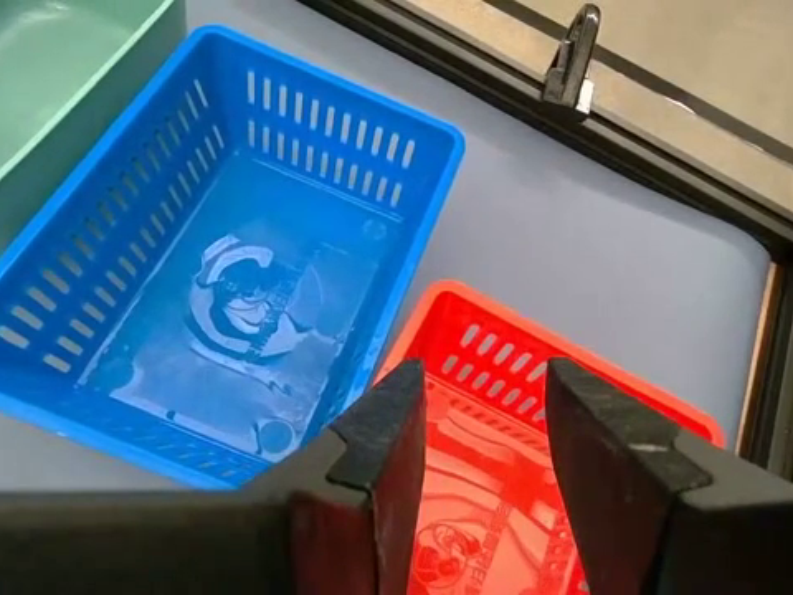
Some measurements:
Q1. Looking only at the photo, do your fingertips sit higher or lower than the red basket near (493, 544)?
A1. higher

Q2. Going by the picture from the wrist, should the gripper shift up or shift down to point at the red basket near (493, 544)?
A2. down

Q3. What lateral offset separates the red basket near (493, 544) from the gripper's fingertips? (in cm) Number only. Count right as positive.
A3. 1.0

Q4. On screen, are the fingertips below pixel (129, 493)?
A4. no

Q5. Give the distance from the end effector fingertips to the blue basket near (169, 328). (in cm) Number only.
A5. 15.5

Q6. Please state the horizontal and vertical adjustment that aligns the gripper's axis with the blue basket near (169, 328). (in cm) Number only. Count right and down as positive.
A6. [-11.7, 3.0]

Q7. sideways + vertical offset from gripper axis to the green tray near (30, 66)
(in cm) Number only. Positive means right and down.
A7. [-19.5, -6.8]

